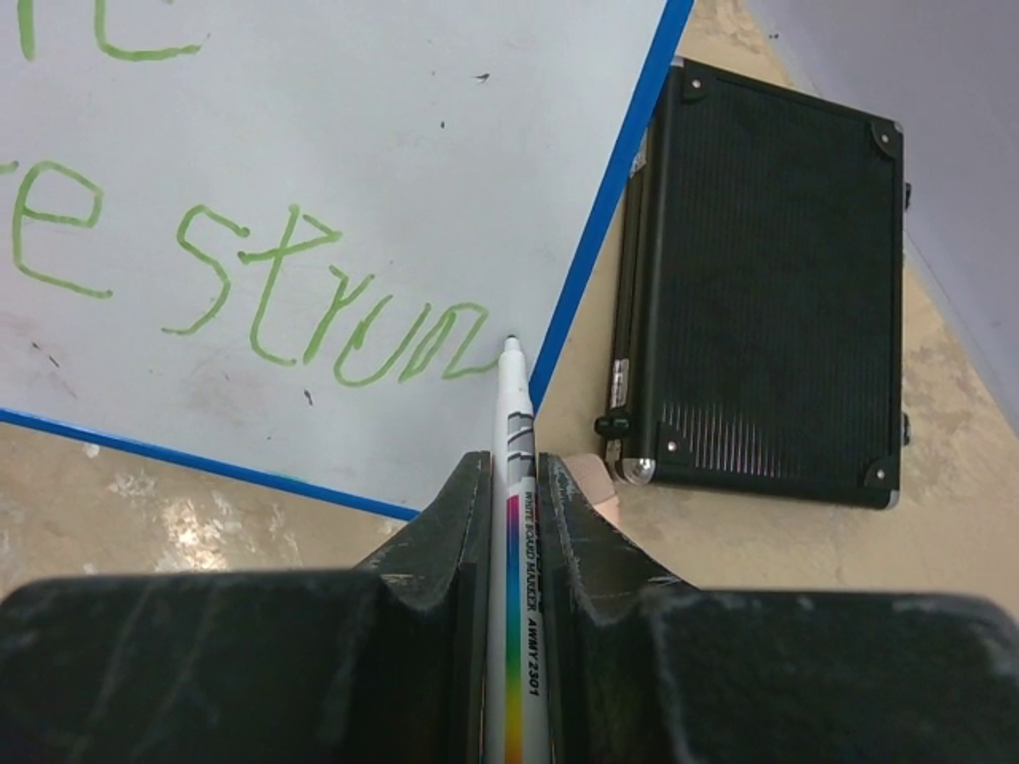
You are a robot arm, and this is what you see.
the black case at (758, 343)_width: 0.205 m
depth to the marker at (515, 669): 0.095 m
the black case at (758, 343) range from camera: 0.417 m
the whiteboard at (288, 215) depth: 0.170 m
